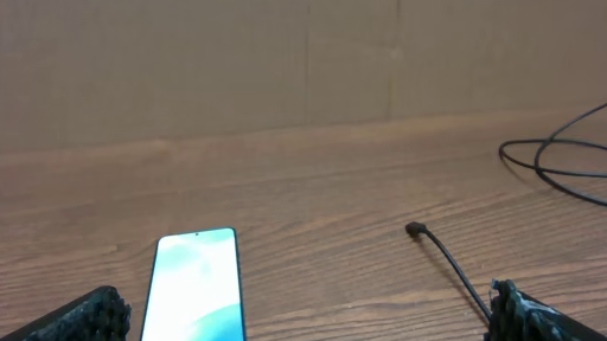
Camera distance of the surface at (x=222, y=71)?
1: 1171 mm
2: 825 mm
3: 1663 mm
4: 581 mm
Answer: 4
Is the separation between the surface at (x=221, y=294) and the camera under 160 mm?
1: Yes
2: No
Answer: 2
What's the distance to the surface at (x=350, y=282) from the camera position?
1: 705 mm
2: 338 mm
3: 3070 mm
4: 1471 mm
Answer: 2
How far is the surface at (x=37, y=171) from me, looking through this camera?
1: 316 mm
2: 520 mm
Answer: 2
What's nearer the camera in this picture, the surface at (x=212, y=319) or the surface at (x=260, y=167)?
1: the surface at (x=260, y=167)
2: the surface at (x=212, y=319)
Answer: 2
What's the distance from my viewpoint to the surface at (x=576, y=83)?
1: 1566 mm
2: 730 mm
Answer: 2
